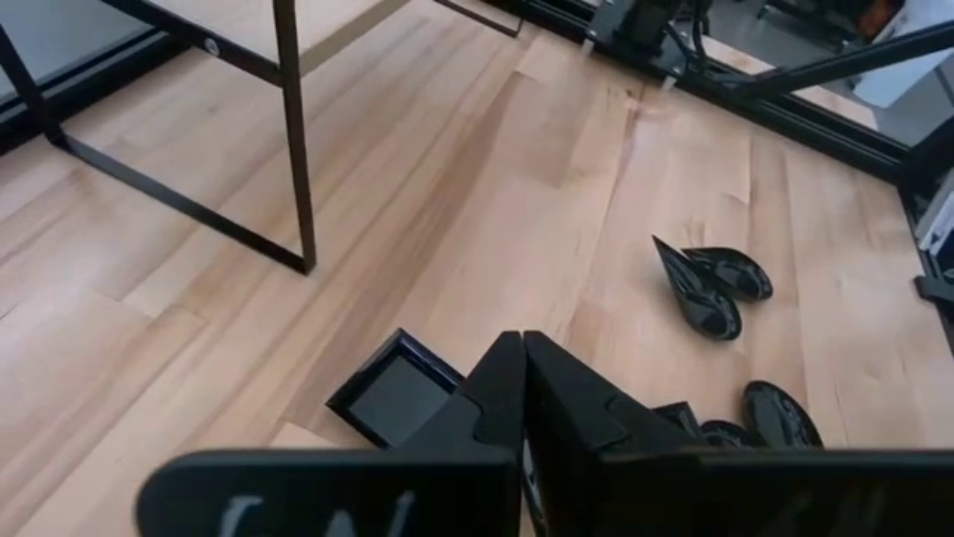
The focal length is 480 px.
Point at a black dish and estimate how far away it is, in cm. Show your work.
Location: (710, 312)
Endpoints: (658, 255), (734, 338)
Span in the image = √((734 − 658)² + (338 − 255)²) = 113 px
Real span ≈ 8.3 cm
Depth = focal length × real span / span in the image = 480 × 8.3 / 113 = 35.3 cm
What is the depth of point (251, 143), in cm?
36.7
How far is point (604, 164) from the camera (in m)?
0.460
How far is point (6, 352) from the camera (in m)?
0.245
